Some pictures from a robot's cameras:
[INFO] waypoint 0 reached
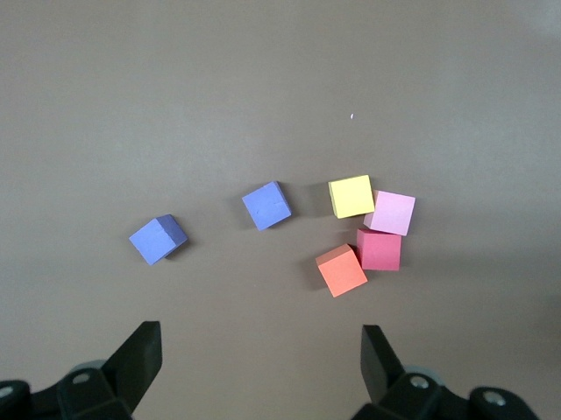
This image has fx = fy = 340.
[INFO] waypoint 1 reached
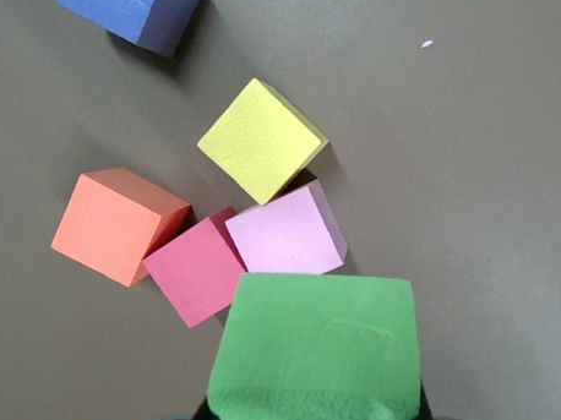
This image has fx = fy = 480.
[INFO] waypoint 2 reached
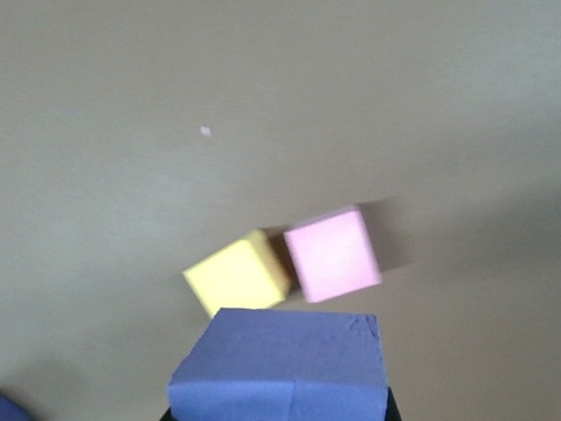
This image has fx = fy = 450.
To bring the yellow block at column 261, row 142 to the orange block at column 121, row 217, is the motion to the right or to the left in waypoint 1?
Left

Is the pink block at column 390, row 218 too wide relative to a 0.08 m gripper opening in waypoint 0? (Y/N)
N

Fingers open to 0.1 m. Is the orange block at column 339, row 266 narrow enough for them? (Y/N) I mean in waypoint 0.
Y

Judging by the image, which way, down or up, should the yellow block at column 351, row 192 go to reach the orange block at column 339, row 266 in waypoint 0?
Down

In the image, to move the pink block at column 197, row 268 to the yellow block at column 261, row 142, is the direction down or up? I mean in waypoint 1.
Up

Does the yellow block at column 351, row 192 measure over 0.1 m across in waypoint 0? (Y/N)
N

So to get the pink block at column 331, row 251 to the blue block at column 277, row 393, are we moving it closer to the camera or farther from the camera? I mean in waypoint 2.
Closer

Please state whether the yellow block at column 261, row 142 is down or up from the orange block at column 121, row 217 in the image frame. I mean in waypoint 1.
Up

